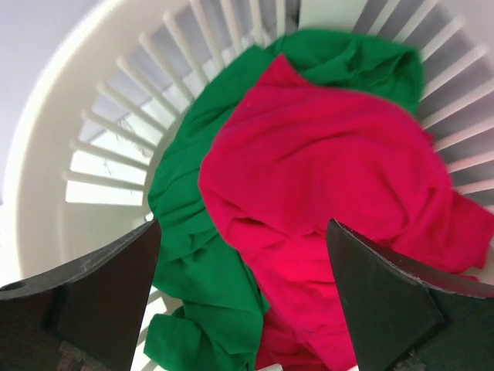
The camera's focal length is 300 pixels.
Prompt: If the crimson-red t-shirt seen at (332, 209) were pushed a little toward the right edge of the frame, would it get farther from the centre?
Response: yes

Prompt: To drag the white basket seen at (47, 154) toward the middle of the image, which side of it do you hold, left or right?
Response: right

